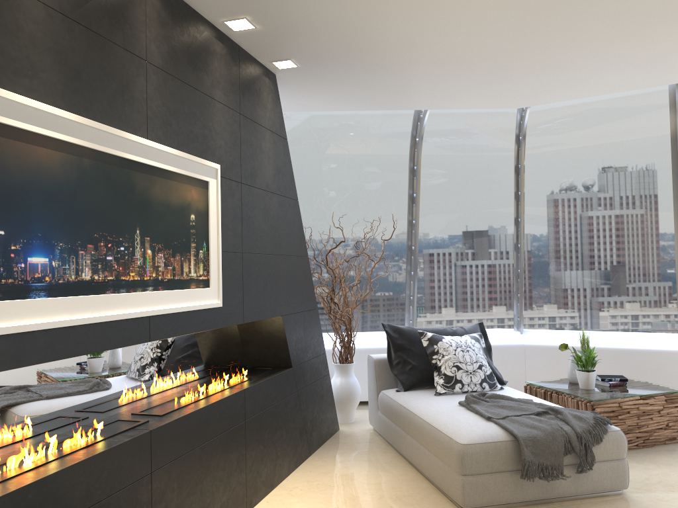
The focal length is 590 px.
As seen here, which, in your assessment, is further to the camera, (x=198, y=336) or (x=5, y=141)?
(x=198, y=336)

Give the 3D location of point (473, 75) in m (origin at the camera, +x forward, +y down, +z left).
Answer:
(4.36, -1.33, -1.00)

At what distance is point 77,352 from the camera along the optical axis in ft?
7.38

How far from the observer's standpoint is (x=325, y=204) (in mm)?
6514

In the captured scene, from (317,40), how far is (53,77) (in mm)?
1844

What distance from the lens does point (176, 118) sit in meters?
2.96

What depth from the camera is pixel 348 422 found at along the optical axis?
18.6ft

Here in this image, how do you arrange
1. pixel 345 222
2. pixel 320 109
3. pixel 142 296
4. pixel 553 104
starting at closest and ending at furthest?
pixel 142 296 → pixel 320 109 → pixel 553 104 → pixel 345 222

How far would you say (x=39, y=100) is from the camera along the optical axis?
2.11 metres

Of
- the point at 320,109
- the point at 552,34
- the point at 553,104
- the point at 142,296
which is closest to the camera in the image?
the point at 142,296

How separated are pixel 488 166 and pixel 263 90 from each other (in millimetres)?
3288

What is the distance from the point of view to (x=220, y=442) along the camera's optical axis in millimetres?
3299

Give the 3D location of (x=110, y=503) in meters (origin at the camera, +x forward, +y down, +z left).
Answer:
(2.40, 1.02, 0.94)

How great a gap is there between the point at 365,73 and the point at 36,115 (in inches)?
105

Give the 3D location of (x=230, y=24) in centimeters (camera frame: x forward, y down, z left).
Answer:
(338, -132, 63)

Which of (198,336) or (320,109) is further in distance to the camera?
(320,109)

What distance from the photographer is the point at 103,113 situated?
2.44 m

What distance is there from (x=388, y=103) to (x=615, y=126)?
2515 mm

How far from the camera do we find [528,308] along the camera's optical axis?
688 centimetres

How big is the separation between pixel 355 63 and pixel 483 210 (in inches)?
121

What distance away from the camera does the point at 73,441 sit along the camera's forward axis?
246 centimetres

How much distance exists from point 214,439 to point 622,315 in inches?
194

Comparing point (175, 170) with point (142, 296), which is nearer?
point (142, 296)
